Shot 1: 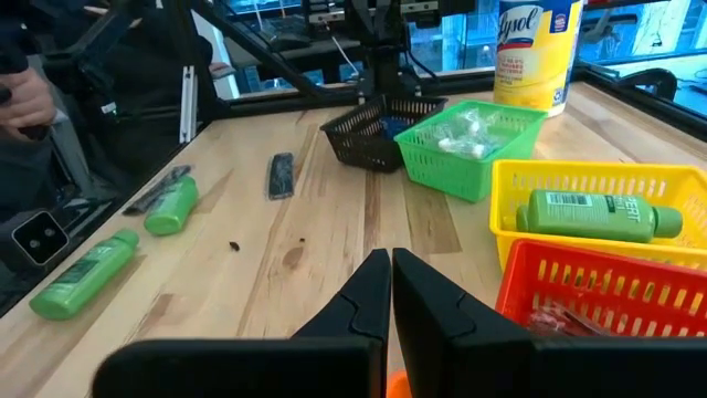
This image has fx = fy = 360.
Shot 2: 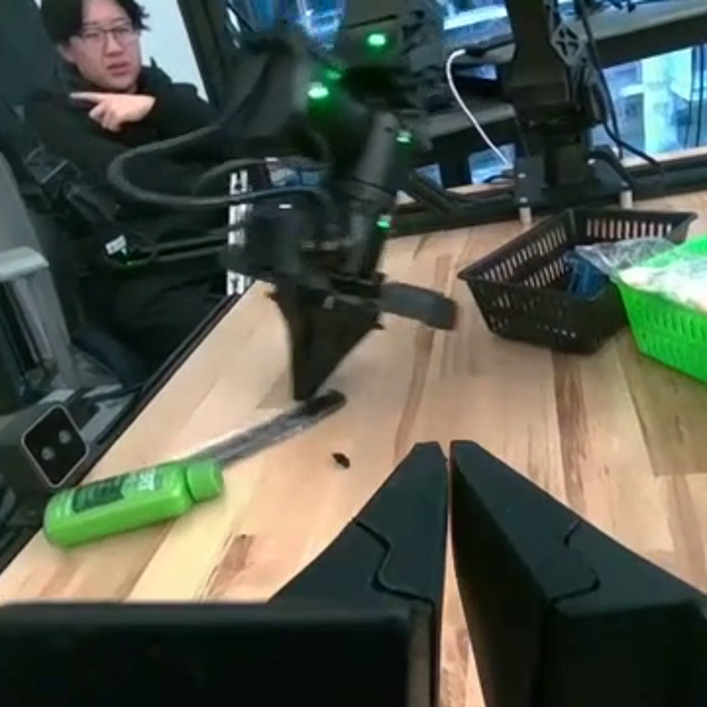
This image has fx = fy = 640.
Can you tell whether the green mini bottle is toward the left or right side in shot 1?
left
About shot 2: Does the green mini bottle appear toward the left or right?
left
